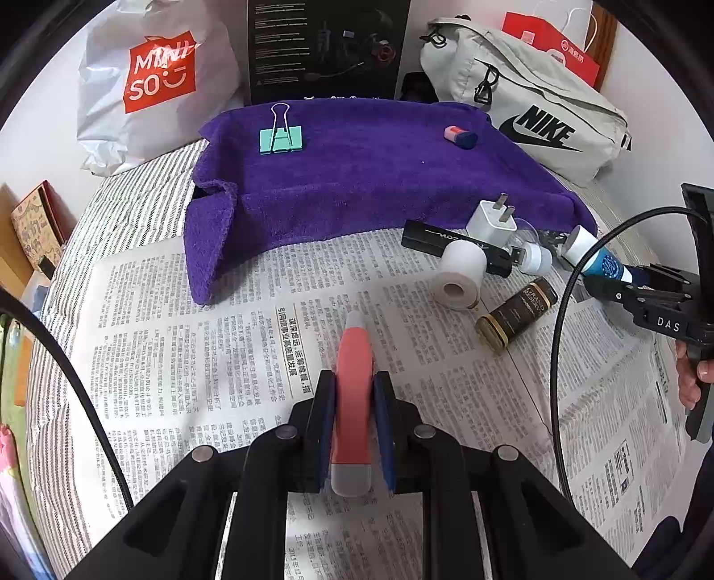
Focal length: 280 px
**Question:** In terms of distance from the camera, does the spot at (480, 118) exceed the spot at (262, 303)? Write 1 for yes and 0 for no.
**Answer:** 1

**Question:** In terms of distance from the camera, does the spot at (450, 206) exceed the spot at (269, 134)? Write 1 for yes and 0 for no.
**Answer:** 0

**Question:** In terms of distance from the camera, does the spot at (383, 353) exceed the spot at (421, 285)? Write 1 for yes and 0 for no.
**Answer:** 0

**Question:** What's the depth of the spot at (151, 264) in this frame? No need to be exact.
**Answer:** The spot at (151, 264) is at a depth of 15 centimetres.

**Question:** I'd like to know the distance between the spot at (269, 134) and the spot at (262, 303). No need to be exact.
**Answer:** The spot at (262, 303) lies at a distance from the spot at (269, 134) of about 19 centimetres.

